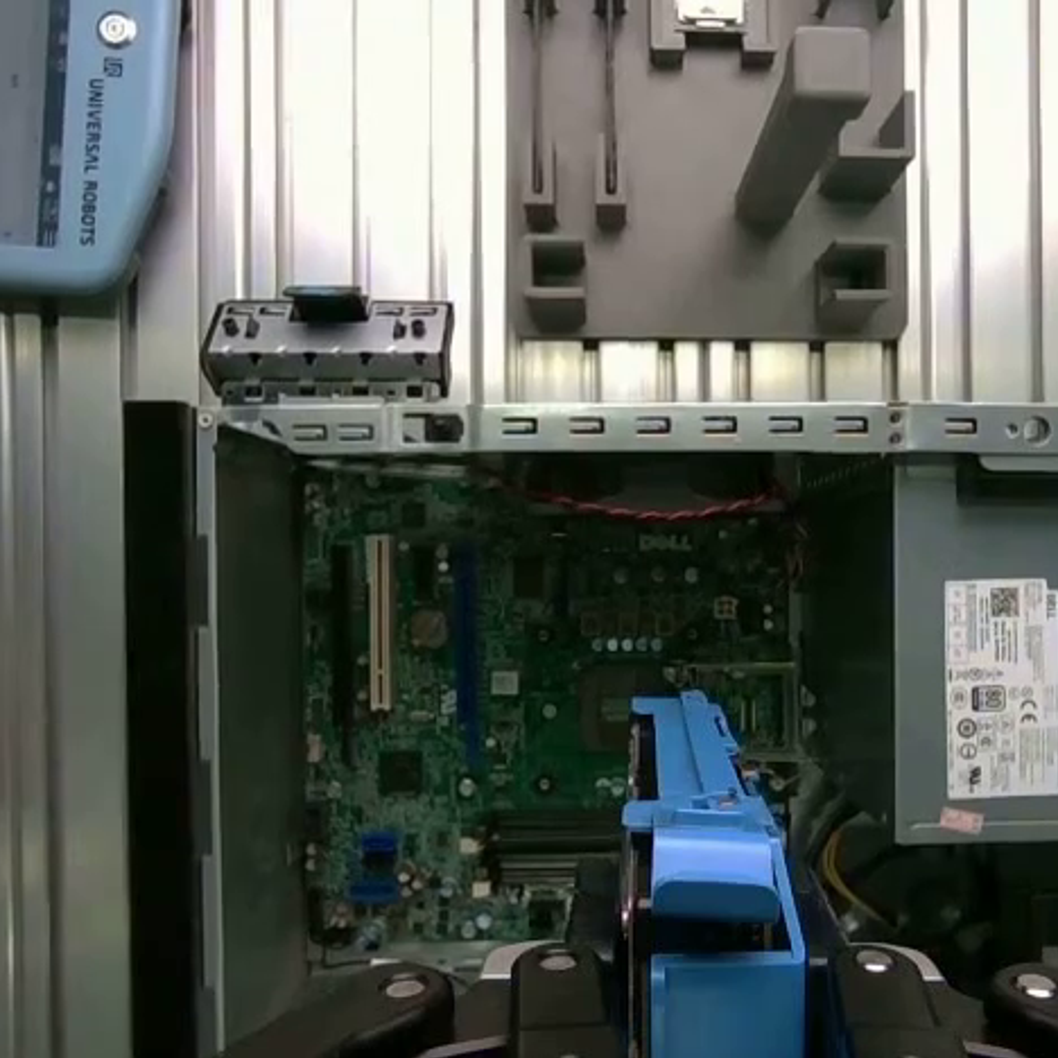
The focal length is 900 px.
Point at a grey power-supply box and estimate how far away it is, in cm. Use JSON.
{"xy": [1007, 656], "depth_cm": 31.6}
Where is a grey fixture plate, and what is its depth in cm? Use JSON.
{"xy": [704, 159], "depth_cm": 46.3}
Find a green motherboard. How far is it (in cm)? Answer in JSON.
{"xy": [514, 656], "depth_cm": 44.8}
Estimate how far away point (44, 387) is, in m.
0.455
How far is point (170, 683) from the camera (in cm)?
28.9
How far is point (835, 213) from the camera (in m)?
0.468
